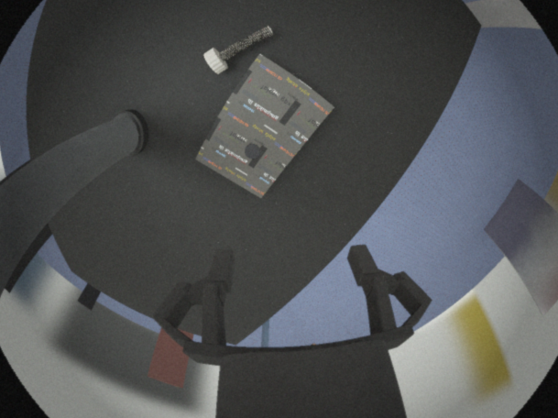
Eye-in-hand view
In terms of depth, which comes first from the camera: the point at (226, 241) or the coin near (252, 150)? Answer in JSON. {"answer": "coin near (252, 150)"}
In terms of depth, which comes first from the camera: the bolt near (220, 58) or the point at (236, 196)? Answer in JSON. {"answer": "bolt near (220, 58)"}
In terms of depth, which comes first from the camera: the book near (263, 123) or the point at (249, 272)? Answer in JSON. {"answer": "book near (263, 123)"}
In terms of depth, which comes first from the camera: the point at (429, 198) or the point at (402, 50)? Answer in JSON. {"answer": "point at (402, 50)"}
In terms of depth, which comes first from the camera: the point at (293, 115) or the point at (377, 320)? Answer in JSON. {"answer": "point at (377, 320)"}
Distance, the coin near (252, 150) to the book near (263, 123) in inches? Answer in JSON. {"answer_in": 1.7}
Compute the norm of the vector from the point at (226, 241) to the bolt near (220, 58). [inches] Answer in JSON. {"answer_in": 14.0}
